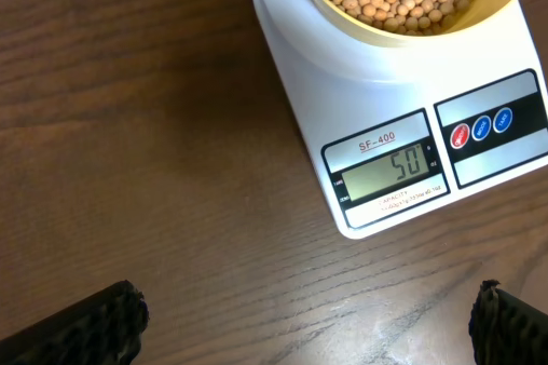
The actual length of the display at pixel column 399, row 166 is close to 0.051 meters.
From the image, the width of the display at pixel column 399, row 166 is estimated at 0.019 meters.
